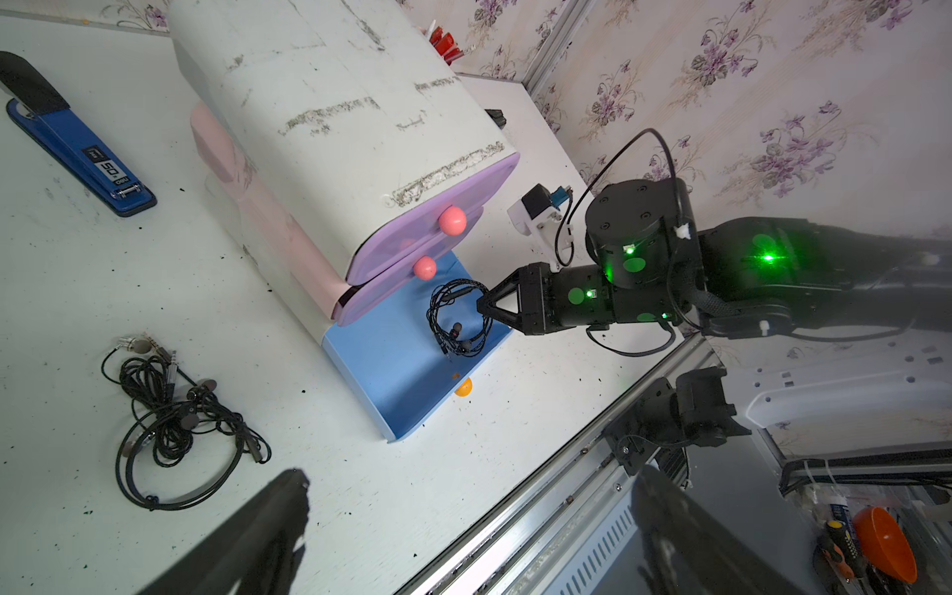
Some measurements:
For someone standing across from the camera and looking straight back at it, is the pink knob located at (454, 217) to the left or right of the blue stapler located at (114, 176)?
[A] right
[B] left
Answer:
[B] left
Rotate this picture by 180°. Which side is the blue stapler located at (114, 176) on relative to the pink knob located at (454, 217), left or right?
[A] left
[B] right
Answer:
[B] right
